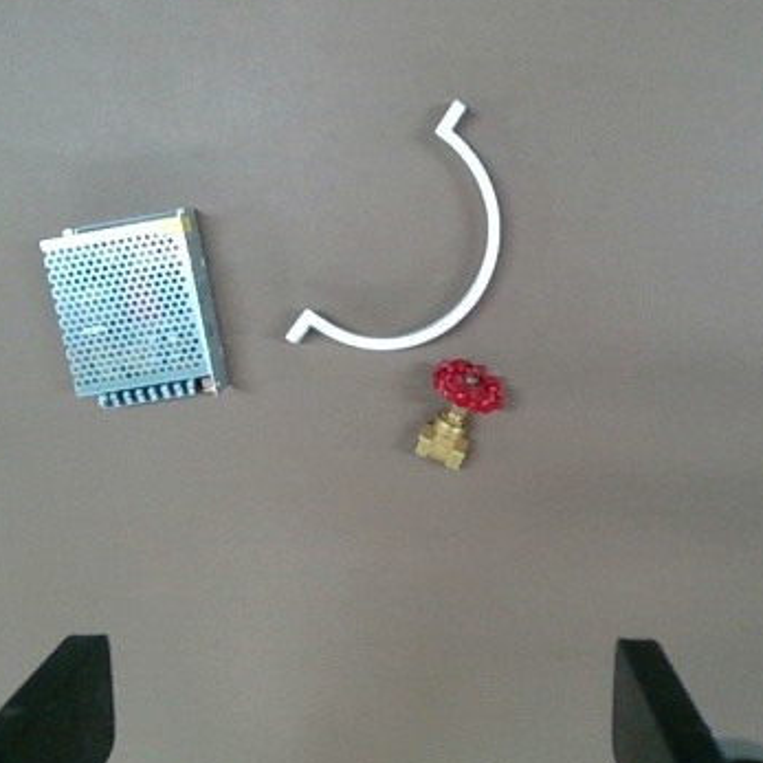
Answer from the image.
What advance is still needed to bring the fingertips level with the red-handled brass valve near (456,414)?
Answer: That'd be 44.3 centimeters.
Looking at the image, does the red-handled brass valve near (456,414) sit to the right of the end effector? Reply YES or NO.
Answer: YES.
